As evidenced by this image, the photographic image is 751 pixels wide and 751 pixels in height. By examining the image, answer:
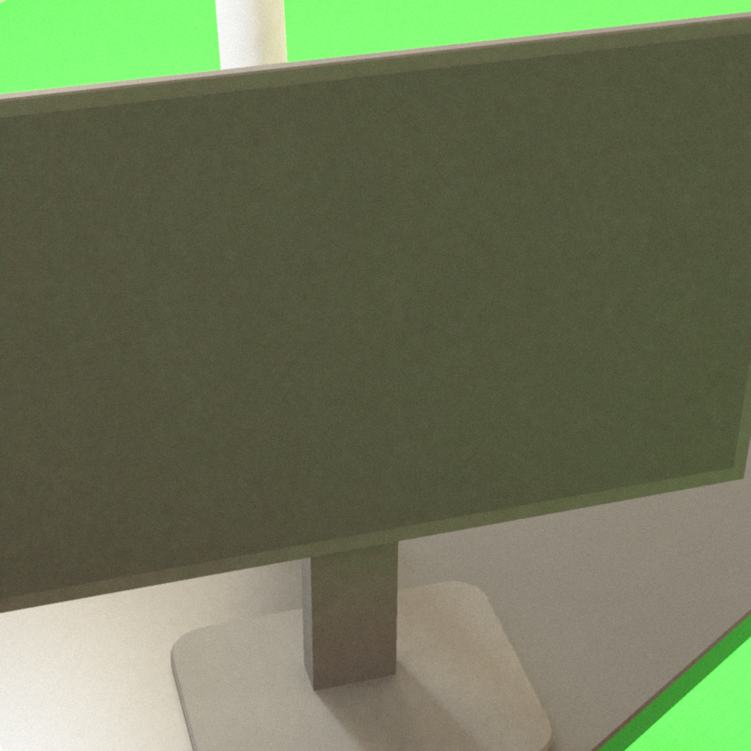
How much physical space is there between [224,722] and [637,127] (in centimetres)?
44.6

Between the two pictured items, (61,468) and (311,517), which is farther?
(311,517)

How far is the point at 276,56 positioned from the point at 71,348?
0.28 m

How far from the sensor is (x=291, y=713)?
1.04 metres

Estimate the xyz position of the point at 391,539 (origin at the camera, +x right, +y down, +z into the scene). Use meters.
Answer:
(0.010, 0.098, 0.994)

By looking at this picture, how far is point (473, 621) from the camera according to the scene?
43.83 inches

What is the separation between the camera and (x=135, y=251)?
0.84 meters

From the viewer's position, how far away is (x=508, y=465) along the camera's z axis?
3.239ft

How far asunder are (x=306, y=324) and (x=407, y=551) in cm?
33.9

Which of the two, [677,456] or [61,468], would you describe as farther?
[677,456]

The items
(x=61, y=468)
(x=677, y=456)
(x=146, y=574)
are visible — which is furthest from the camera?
(x=677, y=456)

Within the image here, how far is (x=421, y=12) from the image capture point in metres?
4.48

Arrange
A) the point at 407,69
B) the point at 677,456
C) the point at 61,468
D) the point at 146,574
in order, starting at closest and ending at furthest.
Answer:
the point at 407,69
the point at 61,468
the point at 146,574
the point at 677,456

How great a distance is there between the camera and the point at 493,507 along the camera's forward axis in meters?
1.00

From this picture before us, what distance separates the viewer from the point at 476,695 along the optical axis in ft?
3.47

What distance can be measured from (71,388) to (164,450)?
0.07 meters

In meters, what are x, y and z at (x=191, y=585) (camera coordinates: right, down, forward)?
(-0.128, 0.146, 1.157)

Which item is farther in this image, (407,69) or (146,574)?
(146,574)

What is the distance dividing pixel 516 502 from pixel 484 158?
236 millimetres

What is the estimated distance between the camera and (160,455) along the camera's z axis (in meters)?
0.91

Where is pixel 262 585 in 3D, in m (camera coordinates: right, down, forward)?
(-0.079, 0.146, 1.157)

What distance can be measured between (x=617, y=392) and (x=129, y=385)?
0.952ft

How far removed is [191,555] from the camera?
3.140 ft
